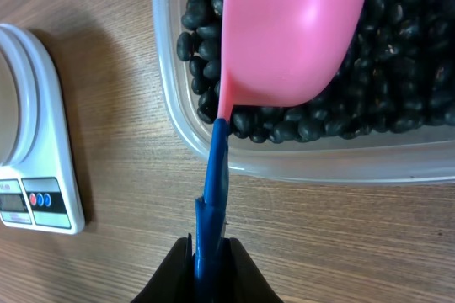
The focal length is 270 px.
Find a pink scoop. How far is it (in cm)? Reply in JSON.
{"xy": [286, 36], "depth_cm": 9.2}
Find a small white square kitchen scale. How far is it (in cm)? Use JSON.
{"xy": [33, 185], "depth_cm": 28.4}
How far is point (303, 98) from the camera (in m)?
0.106
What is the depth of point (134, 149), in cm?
23.8
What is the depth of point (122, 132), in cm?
24.2
